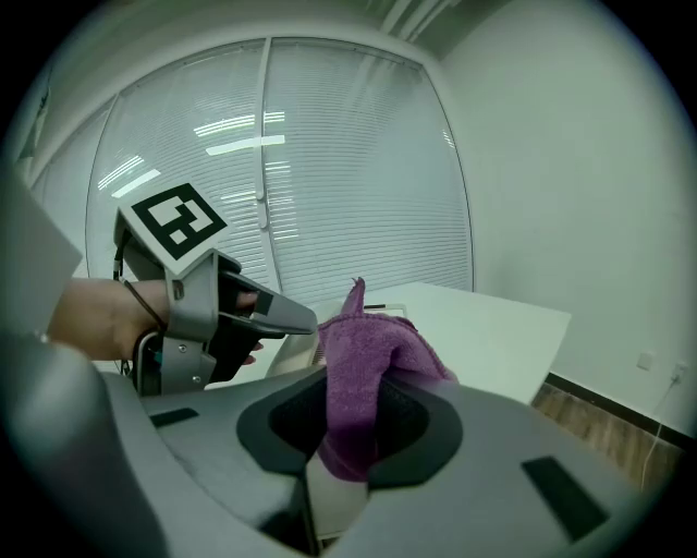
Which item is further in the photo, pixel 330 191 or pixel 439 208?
pixel 439 208

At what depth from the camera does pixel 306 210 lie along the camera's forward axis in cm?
60.4

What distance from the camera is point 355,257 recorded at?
2.260 feet

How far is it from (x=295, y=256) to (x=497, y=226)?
1058mm

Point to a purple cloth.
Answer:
[365, 360]

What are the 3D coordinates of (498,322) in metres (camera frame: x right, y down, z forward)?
(0.345, 0.097, 0.303)

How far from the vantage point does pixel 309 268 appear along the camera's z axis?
2.095 ft

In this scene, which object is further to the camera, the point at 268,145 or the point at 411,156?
the point at 411,156

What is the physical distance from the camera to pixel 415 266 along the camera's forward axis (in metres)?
0.79

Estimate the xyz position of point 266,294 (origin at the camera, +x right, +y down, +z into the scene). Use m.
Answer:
(-0.069, 0.012, 0.126)

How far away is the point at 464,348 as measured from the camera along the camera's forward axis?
0.834 ft

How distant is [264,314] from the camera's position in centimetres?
12.2

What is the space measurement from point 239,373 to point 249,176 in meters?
0.65

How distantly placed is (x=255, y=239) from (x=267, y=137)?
0.43 m

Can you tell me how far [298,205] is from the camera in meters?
0.59

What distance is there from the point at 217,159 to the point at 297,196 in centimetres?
37.8

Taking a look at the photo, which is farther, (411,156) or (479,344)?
(411,156)

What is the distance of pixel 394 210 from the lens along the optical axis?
0.71 m
